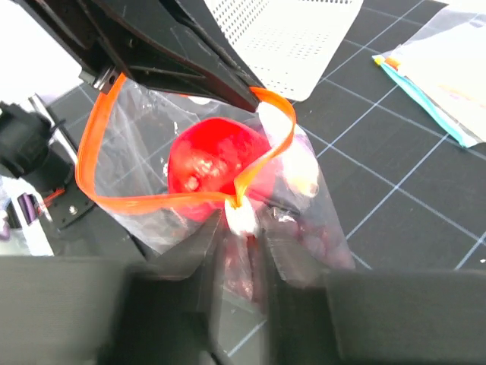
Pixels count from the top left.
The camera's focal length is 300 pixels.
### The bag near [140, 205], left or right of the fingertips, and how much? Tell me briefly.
The lateral offset of the bag near [140, 205] from the gripper fingertips is 47 millimetres left.

